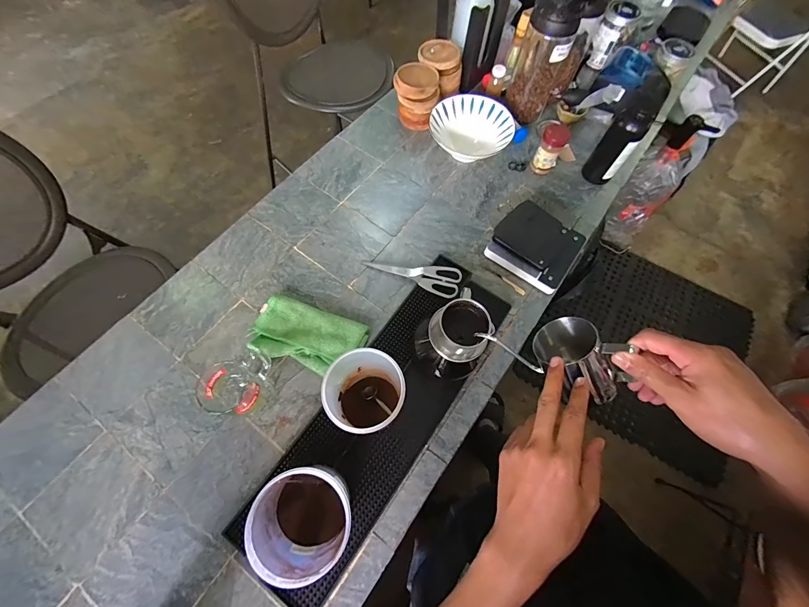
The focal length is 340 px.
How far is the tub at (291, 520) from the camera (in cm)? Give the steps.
Opposite edges: (296, 467), (296, 589)
Actual size across the view: about 16.3 cm
Size in the image = 589 - 467 = 122 px
Depth = focal length * actual size / size in the image = 340 * 16.3 / 122 = 45.4 cm
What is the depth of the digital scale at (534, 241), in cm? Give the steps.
Opposite edges: (497, 224), (569, 269)
Actual size across the view: about 17.5 cm
Size in the image = sqrt((569 - 497)^2 + (269 - 224)^2) = 85 px
Depth = focal length * actual size / size in the image = 340 * 17.5 / 85 = 70.0 cm
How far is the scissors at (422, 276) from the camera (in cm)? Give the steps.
Opposite edges: (364, 263), (462, 278)
Actual size across the view: about 20.1 cm
Size in the image = sqrt((462 - 364)^2 + (278 - 263)^2) = 99 px
Depth = focal length * actual size / size in the image = 340 * 20.1 / 99 = 69.0 cm
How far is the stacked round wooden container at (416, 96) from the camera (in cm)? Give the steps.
Opposite edges: (416, 61), (416, 131)
Actual size across the view: about 16.8 cm
Size in the image = 131 - 61 = 70 px
Depth = focal length * actual size / size in the image = 340 * 16.8 / 70 = 81.6 cm
